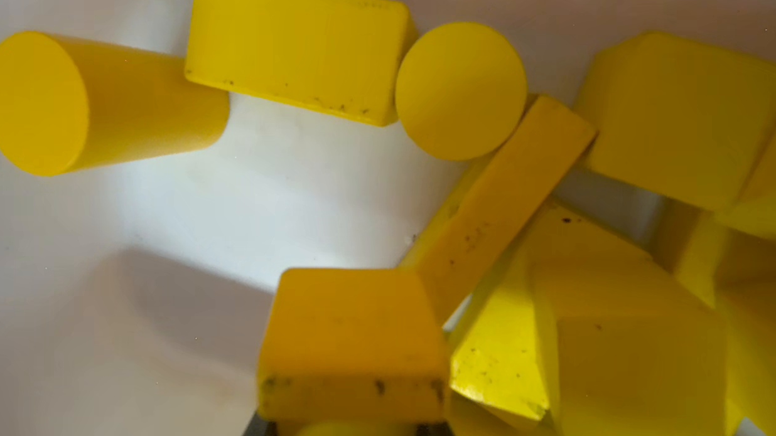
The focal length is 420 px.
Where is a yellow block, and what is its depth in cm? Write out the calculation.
Location: (299, 45)
Opposite edges: (190, 27), (398, 65)
Apparent size = √((398 - 190)² + (65 - 27)²) = 211 px
Real size ≈ 5.7 cm
Distance from the camera = focal length · real size / apparent size = 420 · 5.7 / 211 = 11.3 cm
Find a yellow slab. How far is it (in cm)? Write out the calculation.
Location: (353, 356)
Opposite edges: (262, 344), (445, 346)
Apparent size = √((445 - 262)² + (346 - 344)²) = 183 px
Real size ≈ 3.4 cm
Distance from the camera = focal length · real size / apparent size = 420 · 3.4 / 183 = 7.8 cm
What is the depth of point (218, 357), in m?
0.16
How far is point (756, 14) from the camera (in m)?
0.09
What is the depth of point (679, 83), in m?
0.09
